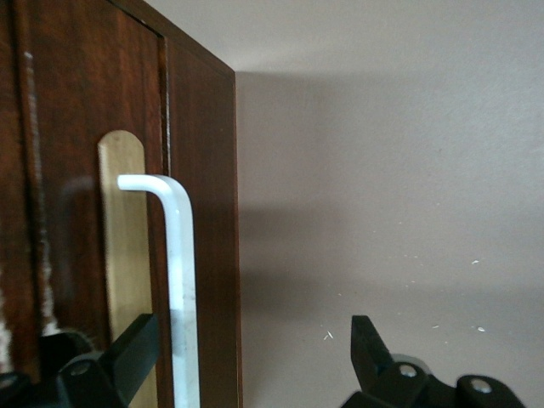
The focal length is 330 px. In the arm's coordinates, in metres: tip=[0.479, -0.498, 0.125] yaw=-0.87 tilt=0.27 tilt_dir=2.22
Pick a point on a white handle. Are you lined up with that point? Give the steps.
White handle: pixel (165, 187)
Spot straight below the gripper: (304, 265)
Gap right in the picture ~ -0.032 m
Gap up in the picture ~ 0.074 m
Picture right, in the arm's axes = (cos(yaw), sin(yaw)) = (cos(-0.87), sin(-0.87)) = (0.645, -0.764)
Picture up, in the arm's axes = (-sin(yaw), cos(yaw)) = (0.764, 0.645)
Move = gap right * picture right + gap up * picture up = -0.032 * (0.645, -0.764) + 0.074 * (0.764, 0.645) = (0.036, 0.072) m
Goal = tip + move = (0.479, -0.498) + (0.036, 0.072) = (0.515, -0.426) m
Distance to move = sqrt(0.036**2 + 0.072**2) = 0.080 m
Lined up (within 0.02 m)? 0.080 >= 0.02, so no
